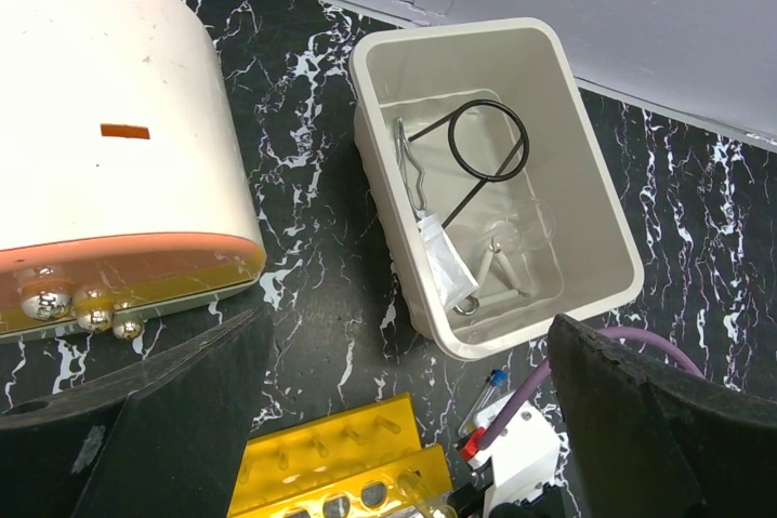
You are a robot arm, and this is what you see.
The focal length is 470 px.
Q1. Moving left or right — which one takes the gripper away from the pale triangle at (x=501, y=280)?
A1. Left

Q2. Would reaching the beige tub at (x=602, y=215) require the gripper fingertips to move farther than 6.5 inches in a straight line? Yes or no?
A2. Yes

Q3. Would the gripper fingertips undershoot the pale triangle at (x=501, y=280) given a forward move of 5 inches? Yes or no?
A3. Yes

